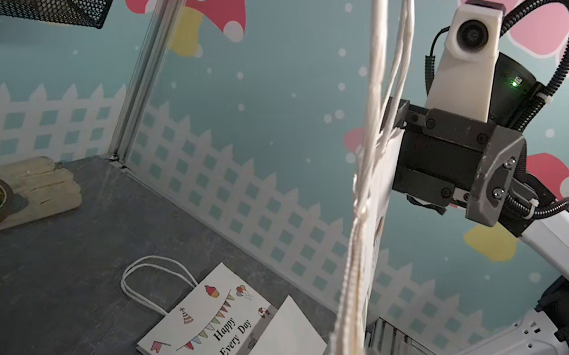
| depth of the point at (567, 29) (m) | 0.565 |
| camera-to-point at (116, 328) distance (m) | 0.568 |
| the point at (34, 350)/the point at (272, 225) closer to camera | point at (34, 350) |
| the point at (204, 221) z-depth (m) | 0.926 |
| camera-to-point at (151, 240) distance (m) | 0.749 |
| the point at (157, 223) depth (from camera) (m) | 0.794 |
